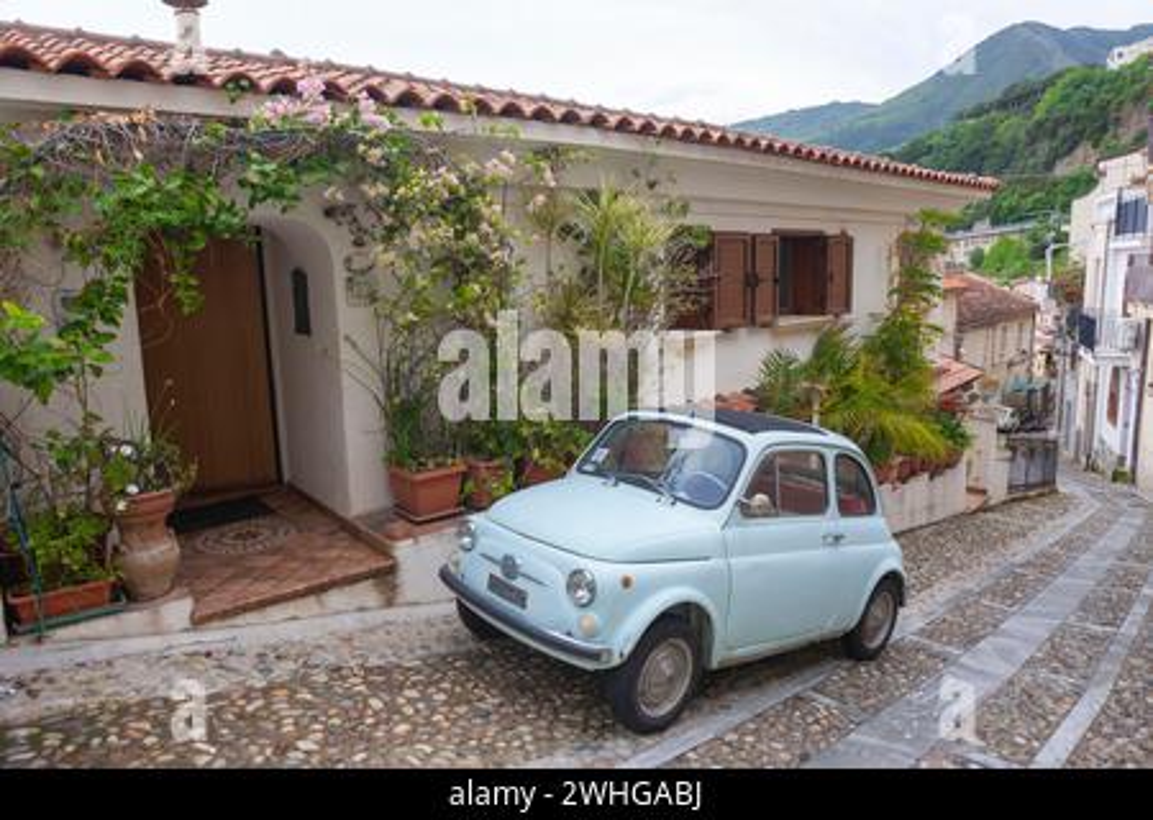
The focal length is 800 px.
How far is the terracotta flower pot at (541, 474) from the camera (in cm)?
698.0
